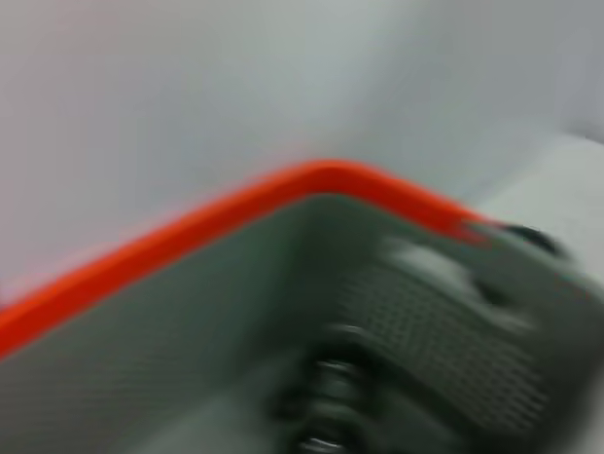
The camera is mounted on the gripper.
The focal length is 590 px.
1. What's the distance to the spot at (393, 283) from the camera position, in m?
Estimated at 0.440 m.
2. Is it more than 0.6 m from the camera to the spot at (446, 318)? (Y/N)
N
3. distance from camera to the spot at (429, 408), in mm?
Around 474 mm.
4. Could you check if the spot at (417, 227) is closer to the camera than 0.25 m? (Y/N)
N
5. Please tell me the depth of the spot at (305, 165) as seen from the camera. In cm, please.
It's about 42.7 cm away.
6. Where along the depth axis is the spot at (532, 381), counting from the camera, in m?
The depth is 0.387 m.
